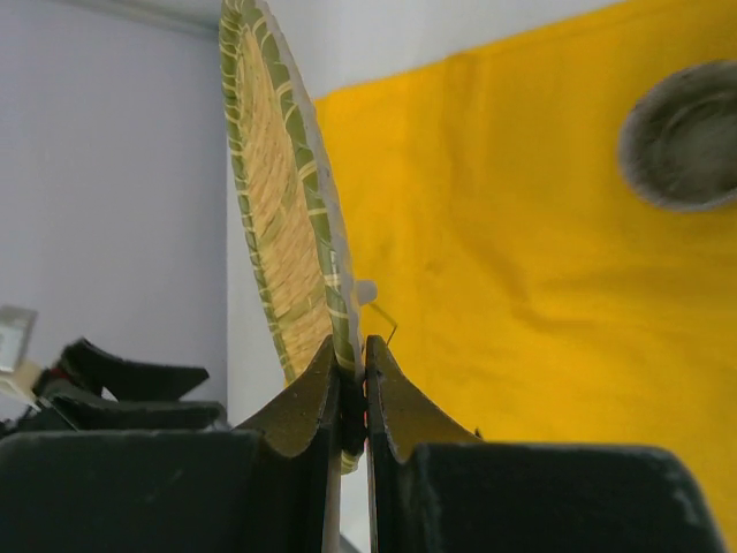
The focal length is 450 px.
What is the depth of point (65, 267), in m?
0.70
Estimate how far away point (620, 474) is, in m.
0.03
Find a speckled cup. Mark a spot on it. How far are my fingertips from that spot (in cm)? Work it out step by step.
Where the fingertips would meet: pixel (357, 341), depth ≈ 14.9 cm
Speckled cup: pixel (679, 133), depth ≈ 24.7 cm
Forward = object depth - fingertip depth = 24.7 - 14.9 = 9.8 cm
Right of the fingertips ≈ 17.7 cm
Down from the fingertips ≈ -10.2 cm
Straight-line distance = √(forward² + right² + down²) = √(9.8² + 17.7² + (-10.2)²) = 22.7 cm
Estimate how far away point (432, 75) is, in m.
0.39
